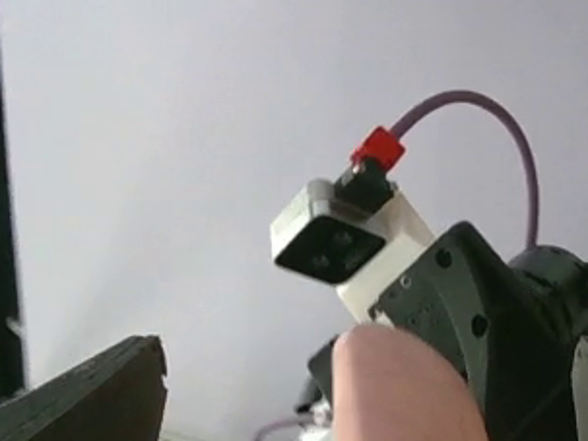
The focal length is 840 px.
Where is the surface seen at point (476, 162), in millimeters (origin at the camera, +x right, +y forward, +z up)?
(196, 876, 62)

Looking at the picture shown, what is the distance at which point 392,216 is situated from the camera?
383mm

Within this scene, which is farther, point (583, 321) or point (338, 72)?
point (338, 72)

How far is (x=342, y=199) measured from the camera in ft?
1.23

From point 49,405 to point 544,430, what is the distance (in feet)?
0.78

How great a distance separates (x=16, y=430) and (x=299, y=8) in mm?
826

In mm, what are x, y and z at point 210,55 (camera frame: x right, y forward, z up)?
(-88, 942, 181)

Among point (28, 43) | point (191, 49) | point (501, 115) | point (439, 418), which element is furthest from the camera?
point (28, 43)

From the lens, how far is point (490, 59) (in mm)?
833

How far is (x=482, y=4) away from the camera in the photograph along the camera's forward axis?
2.682 feet

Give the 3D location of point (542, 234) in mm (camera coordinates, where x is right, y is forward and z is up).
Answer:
(268, 874, -14)

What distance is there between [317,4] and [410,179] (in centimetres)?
20.9

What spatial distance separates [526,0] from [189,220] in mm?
470

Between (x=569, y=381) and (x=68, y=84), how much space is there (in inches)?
32.38

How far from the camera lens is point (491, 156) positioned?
0.87 m

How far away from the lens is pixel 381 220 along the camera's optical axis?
0.38m

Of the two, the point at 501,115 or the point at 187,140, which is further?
the point at 187,140

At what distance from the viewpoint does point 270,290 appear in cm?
102.2

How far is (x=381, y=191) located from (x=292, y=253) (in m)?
0.05

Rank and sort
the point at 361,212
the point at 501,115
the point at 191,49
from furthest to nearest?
1. the point at 191,49
2. the point at 501,115
3. the point at 361,212

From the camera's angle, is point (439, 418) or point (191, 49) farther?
point (191, 49)

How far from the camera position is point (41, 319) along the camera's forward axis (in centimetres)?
116.5

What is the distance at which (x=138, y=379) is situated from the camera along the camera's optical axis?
0.448ft
